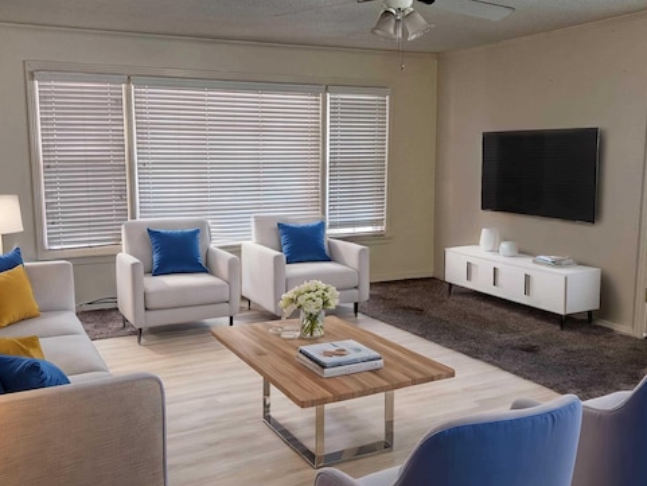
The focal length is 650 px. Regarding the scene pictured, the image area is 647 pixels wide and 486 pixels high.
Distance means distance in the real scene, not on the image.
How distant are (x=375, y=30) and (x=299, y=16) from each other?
1831 millimetres

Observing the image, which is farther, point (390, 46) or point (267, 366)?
point (390, 46)

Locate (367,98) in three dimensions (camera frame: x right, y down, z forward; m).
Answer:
(0.48, -1.56, 7.05)

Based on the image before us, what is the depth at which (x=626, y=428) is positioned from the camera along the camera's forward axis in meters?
2.20

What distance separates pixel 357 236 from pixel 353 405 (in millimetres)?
3505

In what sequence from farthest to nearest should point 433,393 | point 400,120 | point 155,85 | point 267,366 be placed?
point 400,120 → point 155,85 → point 433,393 → point 267,366

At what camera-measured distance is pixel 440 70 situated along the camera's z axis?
7291 mm

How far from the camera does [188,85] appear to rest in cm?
613

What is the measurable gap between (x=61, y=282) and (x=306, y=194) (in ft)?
10.1

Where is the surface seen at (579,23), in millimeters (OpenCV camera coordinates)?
(2147, -1842, 5477)

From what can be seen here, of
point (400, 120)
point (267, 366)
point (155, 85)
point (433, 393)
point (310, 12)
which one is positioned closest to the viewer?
point (267, 366)

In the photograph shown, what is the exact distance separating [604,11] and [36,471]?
16.2 ft

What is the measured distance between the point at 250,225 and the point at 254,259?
92 centimetres

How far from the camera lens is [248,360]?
3.28 meters

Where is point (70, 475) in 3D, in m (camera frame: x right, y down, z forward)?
(-0.80, 0.73, 2.04)

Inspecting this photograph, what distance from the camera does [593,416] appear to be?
2.30 metres

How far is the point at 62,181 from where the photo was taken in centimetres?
580

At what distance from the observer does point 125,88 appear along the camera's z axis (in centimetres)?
592

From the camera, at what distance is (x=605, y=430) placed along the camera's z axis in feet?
7.41

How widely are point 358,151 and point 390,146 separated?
39 centimetres

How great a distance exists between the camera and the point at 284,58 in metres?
6.53

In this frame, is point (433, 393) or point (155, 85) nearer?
point (433, 393)

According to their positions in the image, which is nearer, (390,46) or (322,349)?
(322,349)
